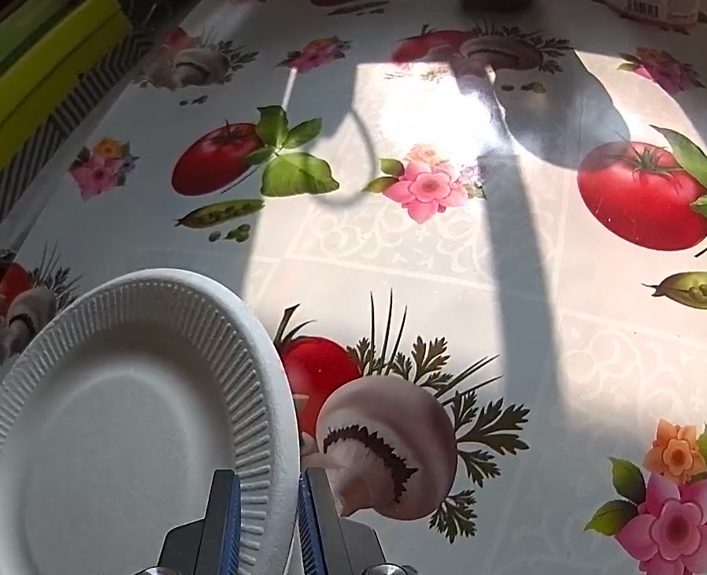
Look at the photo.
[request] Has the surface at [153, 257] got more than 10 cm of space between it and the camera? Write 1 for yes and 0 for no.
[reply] 1
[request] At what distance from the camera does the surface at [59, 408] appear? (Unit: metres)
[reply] 0.17 m
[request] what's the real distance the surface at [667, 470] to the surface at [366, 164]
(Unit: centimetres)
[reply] 19 cm
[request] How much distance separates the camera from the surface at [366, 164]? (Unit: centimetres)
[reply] 25 cm
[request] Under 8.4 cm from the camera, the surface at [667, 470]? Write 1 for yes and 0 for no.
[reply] 0
